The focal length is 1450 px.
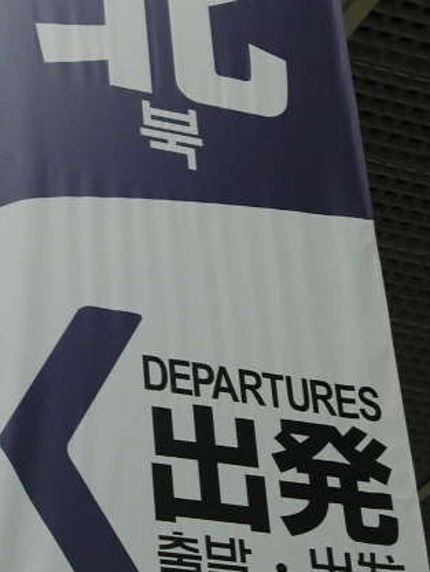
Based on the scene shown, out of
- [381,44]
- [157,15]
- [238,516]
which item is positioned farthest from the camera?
[381,44]

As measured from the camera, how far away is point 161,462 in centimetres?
365

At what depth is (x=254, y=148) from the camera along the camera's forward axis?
444 centimetres

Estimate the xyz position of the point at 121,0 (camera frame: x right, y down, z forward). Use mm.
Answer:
(-297, -910, 4598)

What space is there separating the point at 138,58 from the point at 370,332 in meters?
1.13

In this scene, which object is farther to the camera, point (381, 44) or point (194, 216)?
point (381, 44)

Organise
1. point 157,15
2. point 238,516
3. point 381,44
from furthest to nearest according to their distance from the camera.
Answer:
point 381,44, point 157,15, point 238,516

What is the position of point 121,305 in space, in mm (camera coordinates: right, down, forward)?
(-251, 52, 3891)

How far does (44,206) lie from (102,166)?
0.25 m

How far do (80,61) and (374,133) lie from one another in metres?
4.38

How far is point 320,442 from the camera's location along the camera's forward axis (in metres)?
3.86

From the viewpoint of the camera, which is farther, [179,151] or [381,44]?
[381,44]

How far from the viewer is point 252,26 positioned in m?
4.72

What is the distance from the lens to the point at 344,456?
3.86 m

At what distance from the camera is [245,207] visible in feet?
14.0

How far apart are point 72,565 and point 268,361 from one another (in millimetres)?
833

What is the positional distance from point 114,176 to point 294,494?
3.54ft

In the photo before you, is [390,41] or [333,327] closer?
[333,327]

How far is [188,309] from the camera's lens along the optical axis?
3973mm

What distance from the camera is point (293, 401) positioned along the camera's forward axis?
3.89 meters

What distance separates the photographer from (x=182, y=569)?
11.6ft

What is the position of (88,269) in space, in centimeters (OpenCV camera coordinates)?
(-35, -5, 396)

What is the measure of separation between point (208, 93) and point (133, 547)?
1.59m
